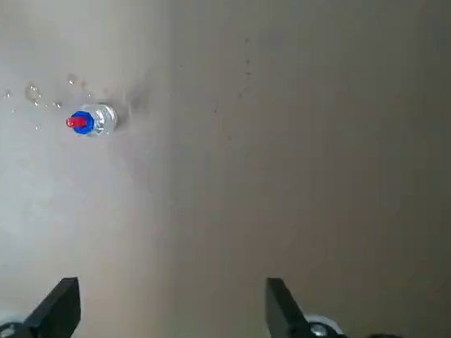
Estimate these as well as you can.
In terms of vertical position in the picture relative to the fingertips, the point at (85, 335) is further down.
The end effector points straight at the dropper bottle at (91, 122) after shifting 0.148 m left and 0.091 m up.
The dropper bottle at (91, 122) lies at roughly 0.484 m from the camera.
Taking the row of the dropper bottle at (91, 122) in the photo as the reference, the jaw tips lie below it.
